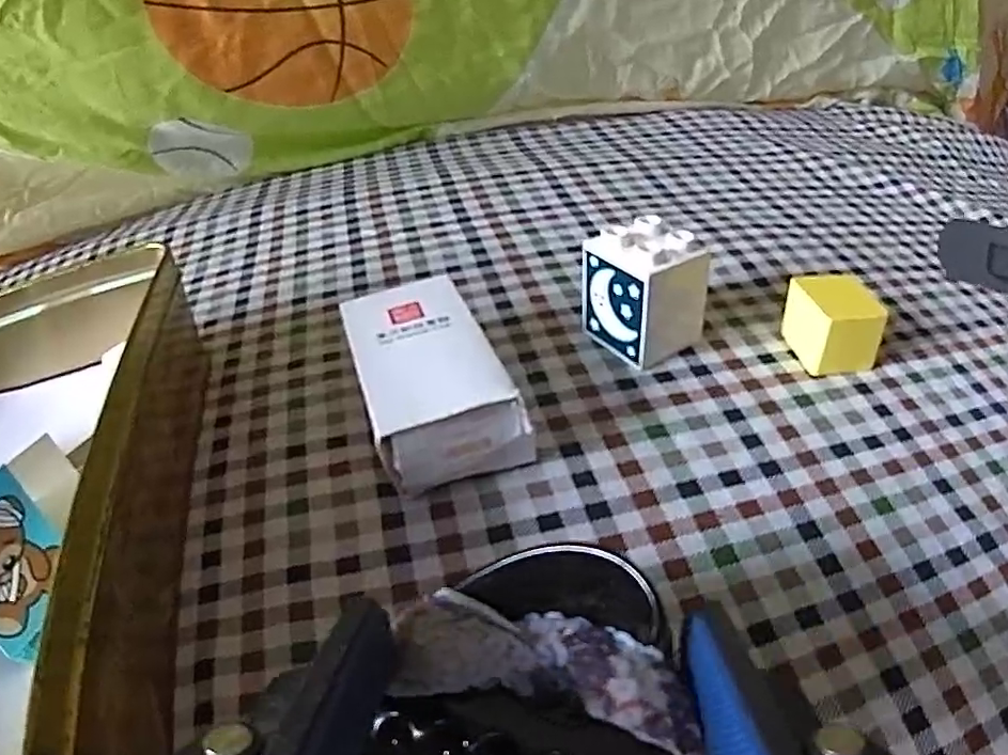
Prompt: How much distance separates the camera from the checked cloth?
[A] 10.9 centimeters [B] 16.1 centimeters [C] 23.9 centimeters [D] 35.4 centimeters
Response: [B]

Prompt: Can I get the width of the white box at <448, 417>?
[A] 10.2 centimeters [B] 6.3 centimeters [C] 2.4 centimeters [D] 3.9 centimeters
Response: [D]

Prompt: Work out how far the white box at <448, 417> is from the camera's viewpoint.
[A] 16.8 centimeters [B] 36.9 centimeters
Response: [A]

